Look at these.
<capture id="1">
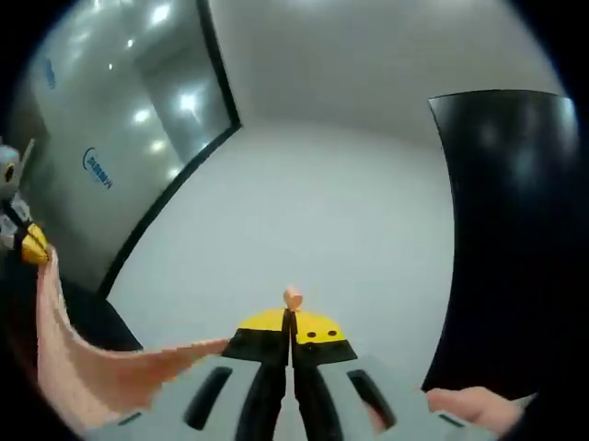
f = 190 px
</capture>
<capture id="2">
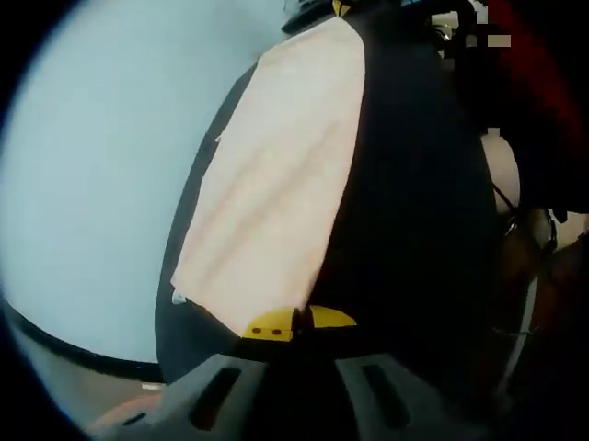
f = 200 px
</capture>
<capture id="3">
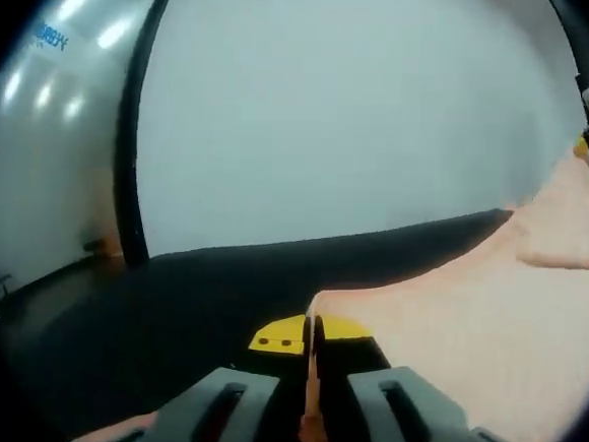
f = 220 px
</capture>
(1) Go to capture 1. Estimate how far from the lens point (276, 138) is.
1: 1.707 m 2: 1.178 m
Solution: 2
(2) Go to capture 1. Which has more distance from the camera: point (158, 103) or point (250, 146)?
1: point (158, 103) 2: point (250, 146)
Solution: 2
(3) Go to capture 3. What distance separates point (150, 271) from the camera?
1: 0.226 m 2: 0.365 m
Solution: 2
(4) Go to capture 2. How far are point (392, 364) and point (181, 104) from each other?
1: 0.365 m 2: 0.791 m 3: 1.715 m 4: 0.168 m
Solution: 2
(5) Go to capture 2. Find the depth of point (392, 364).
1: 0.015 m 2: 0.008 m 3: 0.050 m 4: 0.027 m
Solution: 3
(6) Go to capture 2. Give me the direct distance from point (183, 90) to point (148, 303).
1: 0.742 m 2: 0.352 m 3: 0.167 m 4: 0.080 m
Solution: 1
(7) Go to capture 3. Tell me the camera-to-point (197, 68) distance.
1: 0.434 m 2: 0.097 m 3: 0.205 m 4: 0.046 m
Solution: 1
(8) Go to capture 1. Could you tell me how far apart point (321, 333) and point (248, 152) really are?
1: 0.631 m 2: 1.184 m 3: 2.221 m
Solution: 2
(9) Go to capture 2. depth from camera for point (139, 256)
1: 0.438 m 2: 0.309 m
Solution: 1
